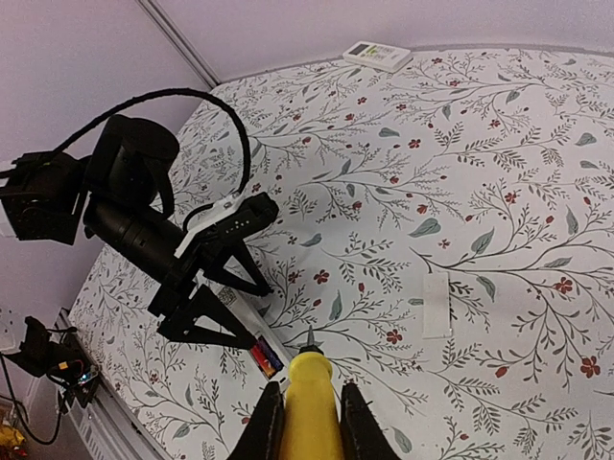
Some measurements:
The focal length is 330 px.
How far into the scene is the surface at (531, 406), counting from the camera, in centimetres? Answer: The surface at (531, 406) sits about 18.8 centimetres away.
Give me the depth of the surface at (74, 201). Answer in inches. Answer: I'd estimate 9.7 inches.
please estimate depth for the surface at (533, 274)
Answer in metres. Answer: Maybe 0.242 metres.
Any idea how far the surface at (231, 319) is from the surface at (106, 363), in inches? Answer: roughly 13.8 inches
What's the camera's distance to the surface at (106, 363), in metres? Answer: I'd say 0.442 metres.
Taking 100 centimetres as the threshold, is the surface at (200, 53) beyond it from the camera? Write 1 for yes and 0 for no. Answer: 0
